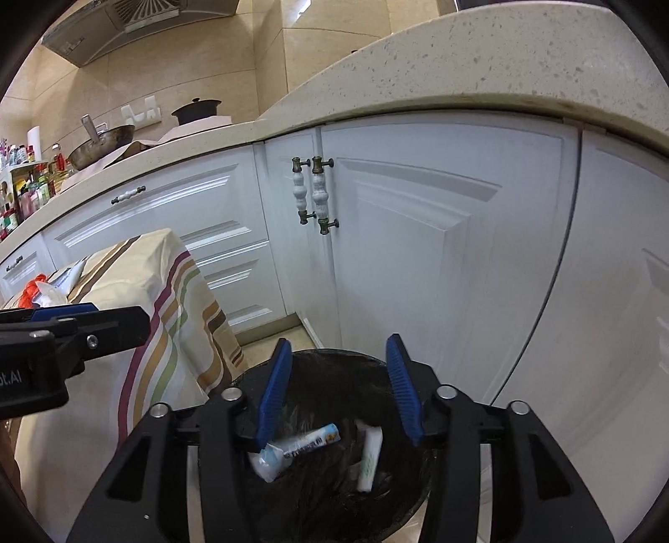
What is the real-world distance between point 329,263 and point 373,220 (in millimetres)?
175

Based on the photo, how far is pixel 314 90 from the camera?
242 mm

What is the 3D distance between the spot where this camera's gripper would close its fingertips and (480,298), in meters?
0.128

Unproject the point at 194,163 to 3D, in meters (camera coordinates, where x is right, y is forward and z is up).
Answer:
(-0.393, 0.569, 0.320)

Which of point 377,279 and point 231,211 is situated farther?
point 231,211

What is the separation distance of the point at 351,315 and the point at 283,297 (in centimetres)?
52.5

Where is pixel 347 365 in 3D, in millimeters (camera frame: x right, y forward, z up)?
(12, 330, -113)

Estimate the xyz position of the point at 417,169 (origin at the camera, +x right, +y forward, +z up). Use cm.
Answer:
(6.9, 20.0, 9.6)

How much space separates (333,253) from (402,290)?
7.01 inches

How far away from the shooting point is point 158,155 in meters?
0.494

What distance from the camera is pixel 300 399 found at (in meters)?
0.341

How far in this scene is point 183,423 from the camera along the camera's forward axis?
0.061 m

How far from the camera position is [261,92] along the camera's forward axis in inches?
34.76

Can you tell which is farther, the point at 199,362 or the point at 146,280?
the point at 199,362

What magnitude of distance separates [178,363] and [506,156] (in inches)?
13.84

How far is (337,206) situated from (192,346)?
278 mm

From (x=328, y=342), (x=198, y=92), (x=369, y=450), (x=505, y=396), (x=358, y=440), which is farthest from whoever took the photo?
(x=198, y=92)

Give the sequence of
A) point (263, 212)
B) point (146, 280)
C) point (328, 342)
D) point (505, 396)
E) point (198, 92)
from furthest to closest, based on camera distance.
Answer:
point (198, 92)
point (263, 212)
point (328, 342)
point (146, 280)
point (505, 396)

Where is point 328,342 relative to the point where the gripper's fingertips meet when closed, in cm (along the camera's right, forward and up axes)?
(-2.8, 54.1, -12.7)

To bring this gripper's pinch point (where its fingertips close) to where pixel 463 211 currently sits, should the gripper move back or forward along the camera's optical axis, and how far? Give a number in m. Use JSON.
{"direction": "forward", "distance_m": 0.043}

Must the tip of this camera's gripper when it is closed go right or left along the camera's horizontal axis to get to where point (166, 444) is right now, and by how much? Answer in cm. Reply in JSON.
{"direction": "left", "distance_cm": 5.0}

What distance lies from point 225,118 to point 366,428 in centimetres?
93.9

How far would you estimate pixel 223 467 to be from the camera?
4.7 cm

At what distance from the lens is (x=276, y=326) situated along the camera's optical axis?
968 mm

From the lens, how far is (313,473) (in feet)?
0.856

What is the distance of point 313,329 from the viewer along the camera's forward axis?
2.559 feet
